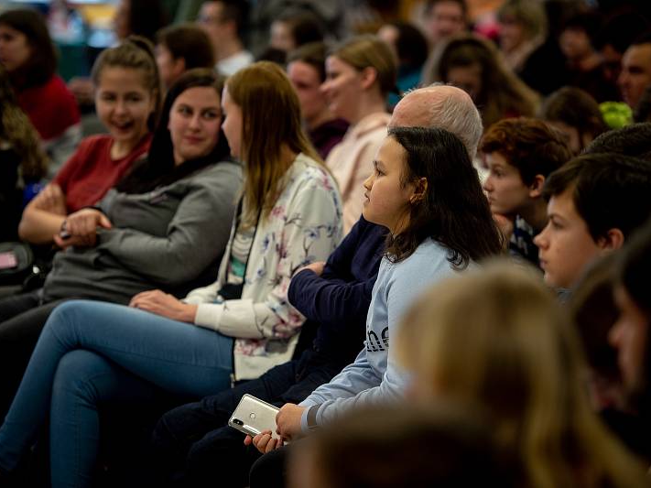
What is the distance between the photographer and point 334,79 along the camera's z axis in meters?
7.57

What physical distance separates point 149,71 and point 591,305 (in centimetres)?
462

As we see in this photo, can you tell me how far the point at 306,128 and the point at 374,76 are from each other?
1169 millimetres

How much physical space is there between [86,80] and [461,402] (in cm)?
1061

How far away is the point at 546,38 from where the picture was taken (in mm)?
10716

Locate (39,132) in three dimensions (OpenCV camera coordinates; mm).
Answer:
(-1381, -540, 9504)

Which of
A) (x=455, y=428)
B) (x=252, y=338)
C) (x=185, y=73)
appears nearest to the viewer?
(x=455, y=428)

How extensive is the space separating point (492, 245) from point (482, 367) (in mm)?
2065

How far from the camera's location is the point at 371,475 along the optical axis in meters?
1.88

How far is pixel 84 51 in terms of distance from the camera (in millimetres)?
15599

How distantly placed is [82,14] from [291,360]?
13.2m

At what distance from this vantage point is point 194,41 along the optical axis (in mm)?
9205

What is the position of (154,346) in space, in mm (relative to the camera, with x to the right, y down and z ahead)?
(-479, 287, 5497)

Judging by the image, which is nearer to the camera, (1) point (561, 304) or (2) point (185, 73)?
(1) point (561, 304)

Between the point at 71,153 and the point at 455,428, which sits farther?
the point at 71,153

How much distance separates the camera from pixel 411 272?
13.4 ft

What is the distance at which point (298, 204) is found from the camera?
544cm

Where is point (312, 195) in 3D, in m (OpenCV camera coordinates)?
(-0.04, -0.13, 5.44)

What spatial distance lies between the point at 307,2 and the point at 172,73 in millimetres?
4802

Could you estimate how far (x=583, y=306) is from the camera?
289cm

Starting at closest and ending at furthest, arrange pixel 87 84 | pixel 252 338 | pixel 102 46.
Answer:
pixel 252 338
pixel 87 84
pixel 102 46

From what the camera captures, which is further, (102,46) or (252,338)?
(102,46)

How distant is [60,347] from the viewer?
5588 millimetres
